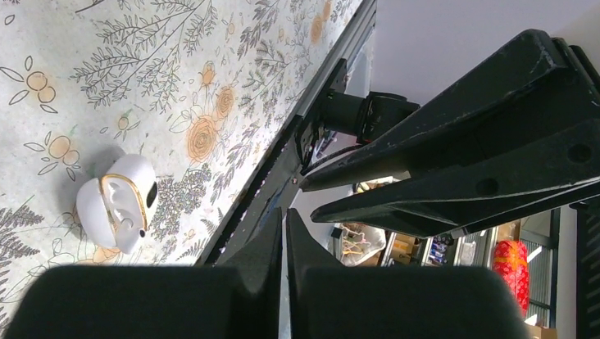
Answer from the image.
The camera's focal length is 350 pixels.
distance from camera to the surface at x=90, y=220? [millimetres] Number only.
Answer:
203
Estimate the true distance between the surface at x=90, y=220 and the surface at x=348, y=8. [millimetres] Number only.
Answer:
526
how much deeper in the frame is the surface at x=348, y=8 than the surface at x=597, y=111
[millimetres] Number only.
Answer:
448
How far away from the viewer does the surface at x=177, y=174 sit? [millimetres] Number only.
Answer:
287
